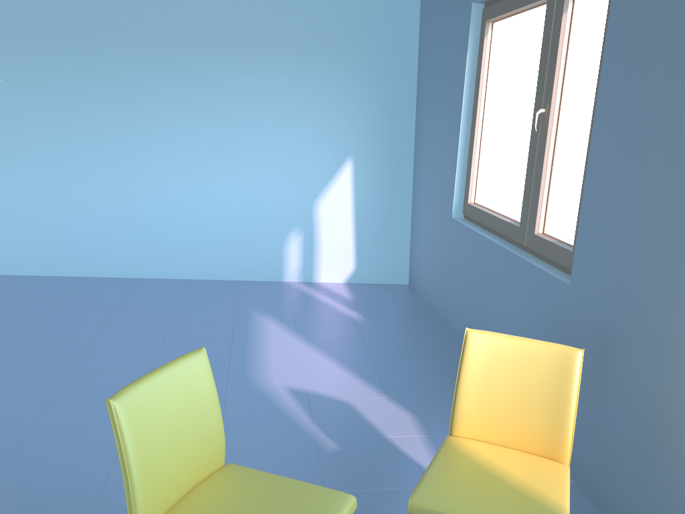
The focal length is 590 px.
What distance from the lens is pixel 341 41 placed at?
4.50 meters

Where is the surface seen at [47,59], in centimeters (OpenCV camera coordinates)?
(-210, -141, 423)

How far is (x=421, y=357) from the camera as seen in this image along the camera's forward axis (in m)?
3.36

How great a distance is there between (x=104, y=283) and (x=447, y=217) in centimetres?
256

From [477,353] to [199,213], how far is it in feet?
10.4

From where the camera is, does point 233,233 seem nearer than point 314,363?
No

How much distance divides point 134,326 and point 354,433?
1.73m

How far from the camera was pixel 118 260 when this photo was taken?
4.55 metres

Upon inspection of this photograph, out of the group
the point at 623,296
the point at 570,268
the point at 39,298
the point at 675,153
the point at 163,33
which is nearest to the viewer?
the point at 675,153

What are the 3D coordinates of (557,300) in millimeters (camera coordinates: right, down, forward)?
(877, 176, 2420)

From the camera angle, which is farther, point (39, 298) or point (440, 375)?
point (39, 298)

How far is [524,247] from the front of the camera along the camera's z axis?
289 centimetres

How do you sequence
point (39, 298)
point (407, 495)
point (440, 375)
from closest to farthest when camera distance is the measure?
point (407, 495) → point (440, 375) → point (39, 298)

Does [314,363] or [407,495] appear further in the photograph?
[314,363]

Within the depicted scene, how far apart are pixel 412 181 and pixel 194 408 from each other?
136 inches

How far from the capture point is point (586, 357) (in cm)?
220

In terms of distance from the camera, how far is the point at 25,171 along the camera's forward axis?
434cm

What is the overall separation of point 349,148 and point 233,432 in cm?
269

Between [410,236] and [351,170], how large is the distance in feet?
2.31

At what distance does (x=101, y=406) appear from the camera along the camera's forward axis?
2649 millimetres

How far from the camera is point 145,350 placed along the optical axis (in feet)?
10.7

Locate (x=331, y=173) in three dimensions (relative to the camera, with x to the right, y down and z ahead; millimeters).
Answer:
(-86, -646, 4602)

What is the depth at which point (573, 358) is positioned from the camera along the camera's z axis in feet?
5.59
